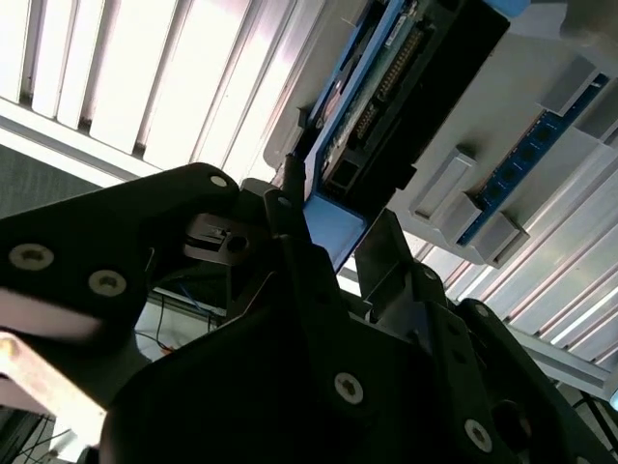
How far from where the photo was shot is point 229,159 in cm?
28.3

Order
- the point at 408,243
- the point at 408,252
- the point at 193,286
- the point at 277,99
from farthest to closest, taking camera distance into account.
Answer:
the point at 193,286 > the point at 408,243 > the point at 277,99 > the point at 408,252

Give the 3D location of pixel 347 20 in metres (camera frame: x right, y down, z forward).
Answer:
(0.023, -0.124, 0.227)

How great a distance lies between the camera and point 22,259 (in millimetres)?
64

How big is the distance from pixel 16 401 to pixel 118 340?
0.078 feet

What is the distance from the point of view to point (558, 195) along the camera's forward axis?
29.2 centimetres

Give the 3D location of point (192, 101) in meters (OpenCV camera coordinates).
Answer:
(-0.079, -0.088, 0.261)

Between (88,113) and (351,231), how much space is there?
23.5 cm

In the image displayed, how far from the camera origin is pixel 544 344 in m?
0.38

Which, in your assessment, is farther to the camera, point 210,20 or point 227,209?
point 210,20

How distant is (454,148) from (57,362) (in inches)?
10.22

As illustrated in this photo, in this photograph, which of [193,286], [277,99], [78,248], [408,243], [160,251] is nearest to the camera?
[78,248]

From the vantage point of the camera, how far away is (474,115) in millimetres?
254

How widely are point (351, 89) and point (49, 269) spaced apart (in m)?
0.11

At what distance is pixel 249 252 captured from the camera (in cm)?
10.9

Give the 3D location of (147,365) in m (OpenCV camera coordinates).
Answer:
(-0.027, 0.023, 0.064)

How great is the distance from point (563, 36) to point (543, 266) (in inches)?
10.13

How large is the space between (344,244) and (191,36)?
0.613 feet

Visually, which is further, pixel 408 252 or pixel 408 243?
pixel 408 243

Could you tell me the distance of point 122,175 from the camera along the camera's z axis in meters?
0.29

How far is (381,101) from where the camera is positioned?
0.367 ft

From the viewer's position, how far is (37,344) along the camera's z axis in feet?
0.21

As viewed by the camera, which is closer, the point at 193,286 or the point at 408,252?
the point at 408,252
